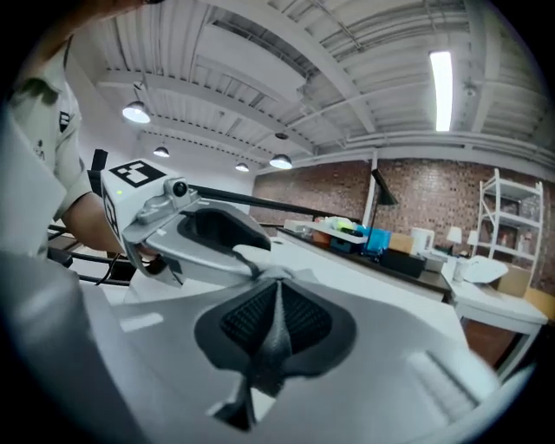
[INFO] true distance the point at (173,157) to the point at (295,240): 5.7 metres.
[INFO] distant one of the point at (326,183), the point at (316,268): The point at (326,183).
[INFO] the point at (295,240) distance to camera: 1.0 metres.
